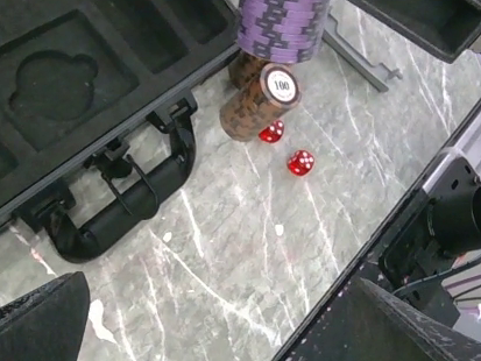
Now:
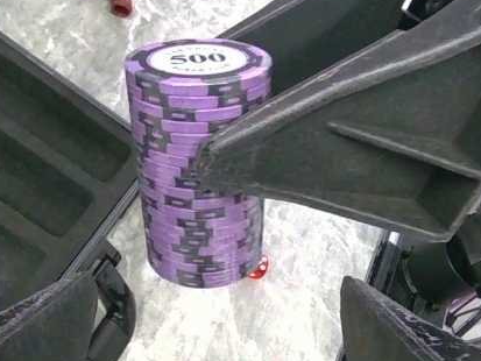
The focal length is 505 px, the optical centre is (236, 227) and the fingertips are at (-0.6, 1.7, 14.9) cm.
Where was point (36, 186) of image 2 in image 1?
[141, 31]
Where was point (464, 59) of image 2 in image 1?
out of view
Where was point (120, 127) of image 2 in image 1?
[224, 4]
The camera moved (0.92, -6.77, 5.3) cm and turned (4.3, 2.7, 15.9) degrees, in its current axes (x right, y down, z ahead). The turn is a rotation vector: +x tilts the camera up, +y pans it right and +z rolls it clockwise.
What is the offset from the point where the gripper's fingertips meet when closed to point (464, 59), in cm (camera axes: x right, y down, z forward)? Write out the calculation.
Same point in image 1: out of view, so can't triangulate
Depth ~ 13.2 cm
Right of the camera = (x - centre x) * depth / focal length = (464 - 236) * 13.2 / 505 = 6.0 cm
Down from the camera = (y - centre y) * depth / focal length = (59 - 227) * 13.2 / 505 = -4.4 cm
From the fingertips = (right, down, depth) - fingertips = (6.0, -4.4, 13.2) - (-0.6, 1.7, 14.9) = (6.6, -6.1, -1.7) cm
Is that point where the fingertips would close? no
